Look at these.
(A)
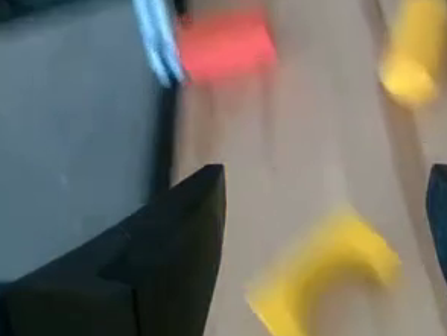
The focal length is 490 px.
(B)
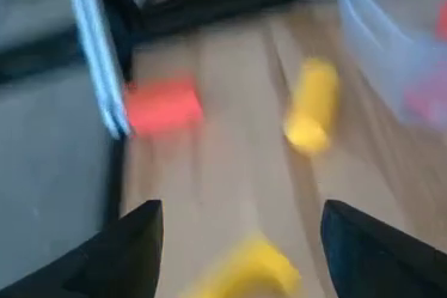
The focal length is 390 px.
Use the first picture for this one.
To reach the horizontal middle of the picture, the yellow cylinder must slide left.
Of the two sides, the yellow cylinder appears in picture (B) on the right.
